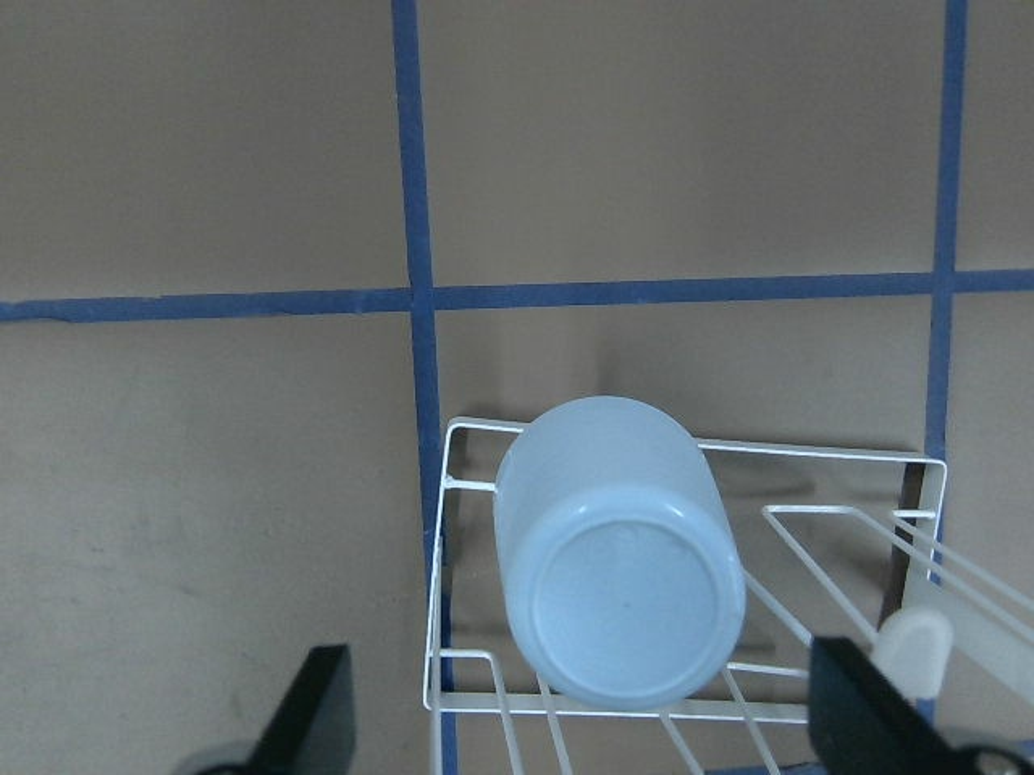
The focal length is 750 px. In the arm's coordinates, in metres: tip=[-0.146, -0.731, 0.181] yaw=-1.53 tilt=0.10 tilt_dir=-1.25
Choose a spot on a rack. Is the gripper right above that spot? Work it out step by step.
Rack: pixel (899, 523)
Going straight down, the gripper lands at: (564, 627)
Offset right in the picture ≈ 0.173 m
Offset up in the picture ≈ -0.023 m (measured parallel to the ground, though from here the point appears above the landing spot)
Picture right, in the arm's axes = (cos(yaw), sin(yaw)) = (cos(-1.53), sin(-1.53)) = (0.041, -0.999)
Picture up, in the arm's axes = (-sin(yaw), cos(yaw)) = (0.999, 0.041)
Move = offset right × picture right + offset up × picture up = 0.173 × (0.041, -0.999) + (-0.023) × (0.999, 0.041) = (-0.016, -0.174) m
New position = tip + move = (-0.146, -0.731) + (-0.016, -0.174) = (-0.162, -0.905) m
Length of the move = √((-0.016)² + (-0.174)²) = 0.175 m
Lined up (within 0.02 m)? 0.175 ≥ 0.02, so no
